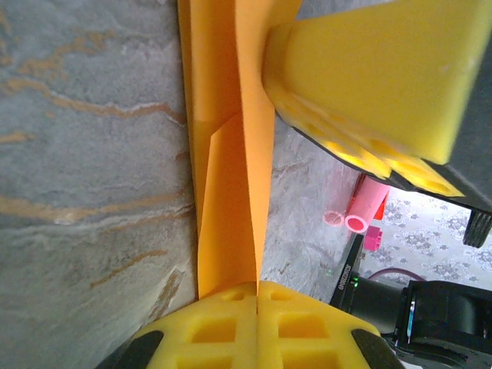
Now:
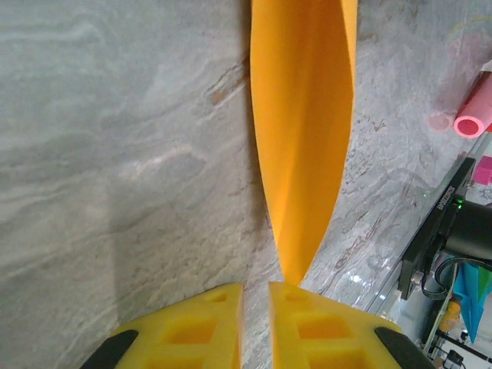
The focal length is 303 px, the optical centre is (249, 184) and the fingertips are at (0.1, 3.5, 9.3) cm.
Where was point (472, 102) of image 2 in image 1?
[356, 201]
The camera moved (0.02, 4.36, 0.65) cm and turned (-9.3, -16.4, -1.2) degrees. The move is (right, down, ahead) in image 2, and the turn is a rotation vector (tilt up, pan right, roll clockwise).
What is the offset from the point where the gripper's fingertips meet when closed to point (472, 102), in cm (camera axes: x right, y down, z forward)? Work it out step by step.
Same point in image 1: (356, 201)
Lens distortion: small
With the camera's turn undone = (356, 201) rotated by (9.3, 16.4, 1.2) degrees = (469, 154)
Shift in y = 154 - 102 = 52 px
Pixels from centre = 154 - 184 = -30 px
Depth = (focal length * move down - pixels from centre * move ahead) / shift = (303 * 4.36 - (-30) * 0.65) / 52 = (1321.08 - (-19.5)) / 52 = 1340.58 / 52 = 25.8 cm
Right of the camera ≈ 19.3 cm
Down from the camera ≈ -7.1 cm
From the fingertips = (right, down, depth) - fingertips = (19.3, -7.1, 25.8) - (0.1, 3.5, 9.3) = (19.2, -10.6, 16.5) cm
If I closed now, would that point be between the fingertips? no
